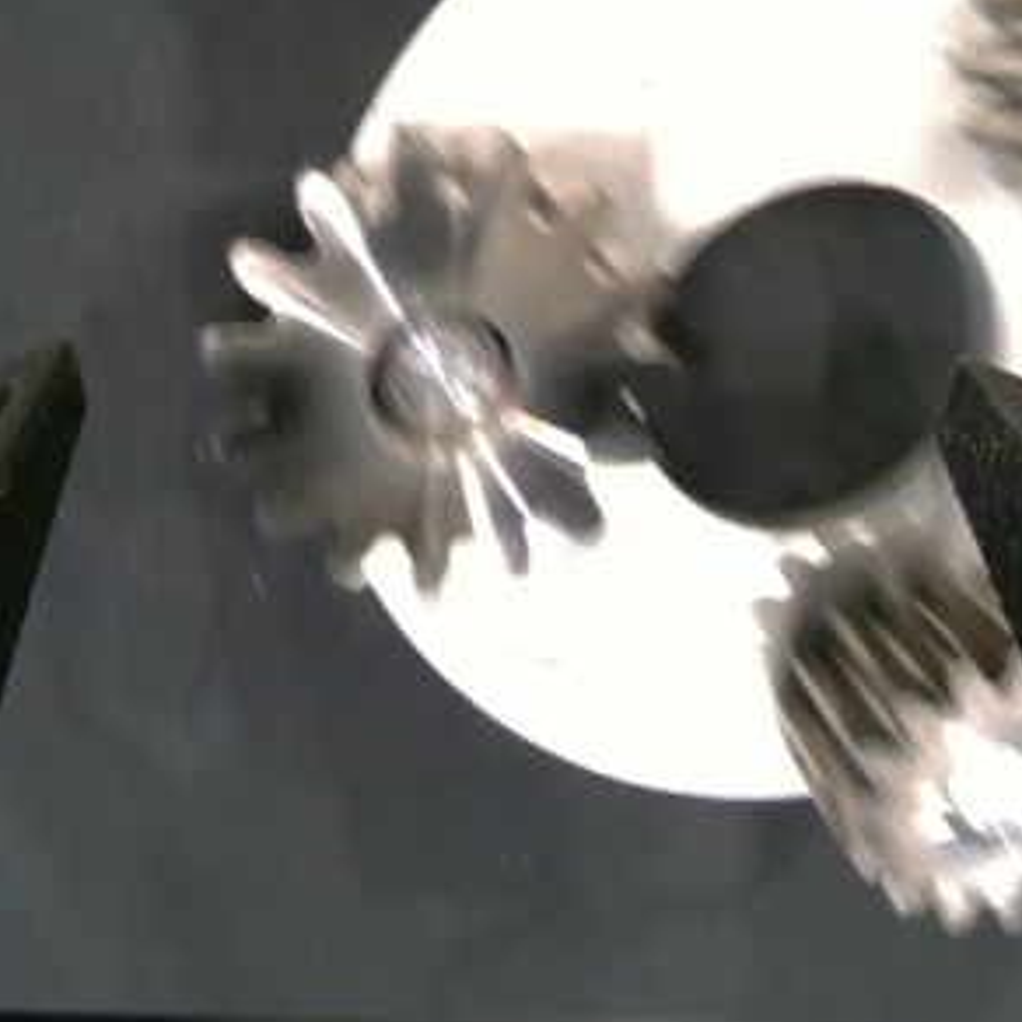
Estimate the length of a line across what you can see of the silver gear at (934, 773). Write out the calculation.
True size ≈ 5.2 cm
Edge pixels: (849, 560), (990, 914)
Apparent size = √((990 − 849)² + (914 − 560)²) = 381 px
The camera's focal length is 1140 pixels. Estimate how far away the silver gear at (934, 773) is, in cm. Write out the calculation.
Depth = focal length × true size / apparent size = 1140 × 5.2 / 381 = 15.6 cm
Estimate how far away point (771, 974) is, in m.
0.199
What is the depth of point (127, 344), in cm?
15.7
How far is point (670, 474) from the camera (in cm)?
16.6
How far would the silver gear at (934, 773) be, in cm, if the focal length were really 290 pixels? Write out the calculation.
Depth = focal length × true size / apparent size = 290 × 5.2 / 381 = 4.0 cm
